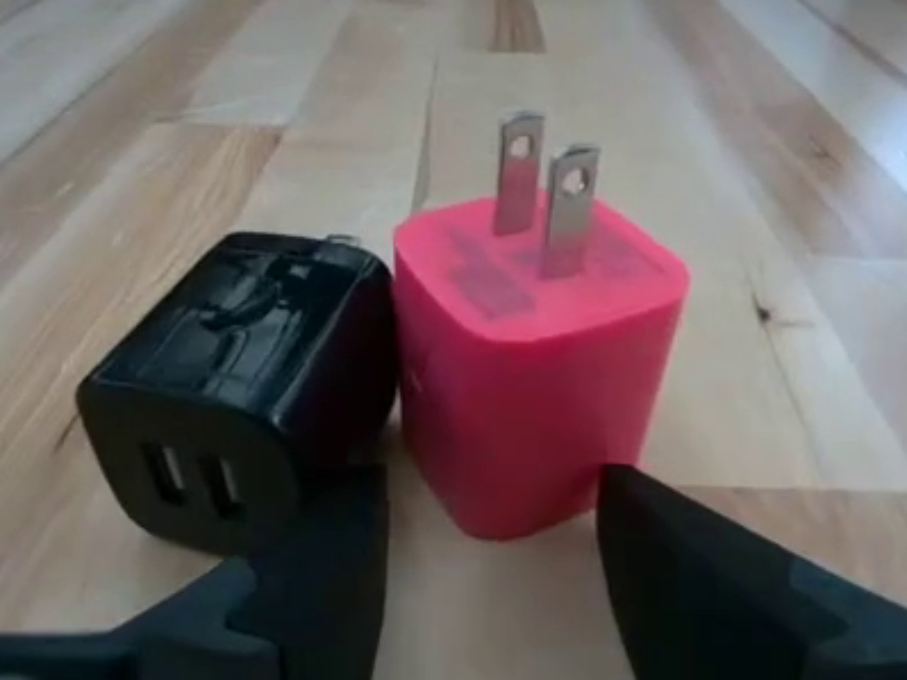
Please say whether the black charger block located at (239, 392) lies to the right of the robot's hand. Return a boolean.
False
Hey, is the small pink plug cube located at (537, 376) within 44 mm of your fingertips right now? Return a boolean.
True
